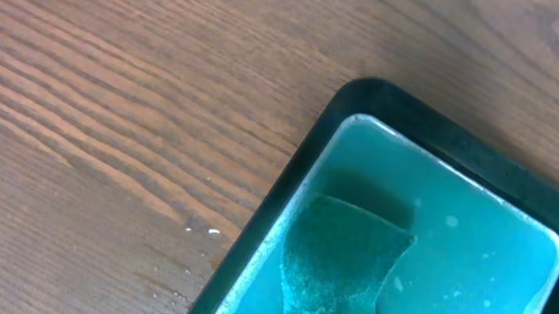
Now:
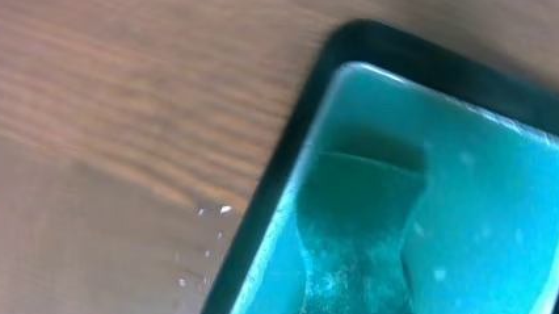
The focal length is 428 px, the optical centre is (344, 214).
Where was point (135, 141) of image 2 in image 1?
[134, 150]
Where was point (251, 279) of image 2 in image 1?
[227, 304]
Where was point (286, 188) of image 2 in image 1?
[277, 221]
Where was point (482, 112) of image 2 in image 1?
[471, 181]
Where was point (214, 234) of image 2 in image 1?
[197, 254]
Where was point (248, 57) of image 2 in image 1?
[260, 89]
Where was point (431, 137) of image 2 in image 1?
[420, 194]
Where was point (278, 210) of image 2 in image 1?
[265, 241]
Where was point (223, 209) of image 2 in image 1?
[211, 231]
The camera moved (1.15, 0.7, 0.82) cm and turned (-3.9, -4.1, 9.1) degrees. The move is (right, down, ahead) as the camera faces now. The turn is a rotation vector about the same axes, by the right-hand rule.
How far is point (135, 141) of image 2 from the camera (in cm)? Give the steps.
Match in image 1: (134, 150)
Lens distortion: small
Without the rotation = (134, 150) rotated by (3.9, 4.1, -9.1) degrees = (159, 154)
Parallax in x = 159 - 135 = 24 px
Pixels from centre = 159 - 344 = -185 px
Depth = (focal length × move right - pixels from centre × move ahead) / parallax = (428 × 1.15 - (-185) × 0.82) / 24 = (492.2 - (-151.7)) / 24 = 643.9 / 24 = 26.8 cm
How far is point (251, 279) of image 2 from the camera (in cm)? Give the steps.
Match in image 1: (227, 304)
Lens distortion: small
Without the rotation = (227, 304) rotated by (3.9, 4.1, -9.1) degrees = (273, 287)
Parallax in x = 273 - 251 = 22 px
Pixels from centre = 273 - 344 = -71 px
Depth = (focal length × move right - pixels from centre × move ahead) / parallax = (428 × 1.15 - (-71) × 0.82) / 22 = (492.2 - (-58.22)) / 22 = 550.42 / 22 = 25.0 cm
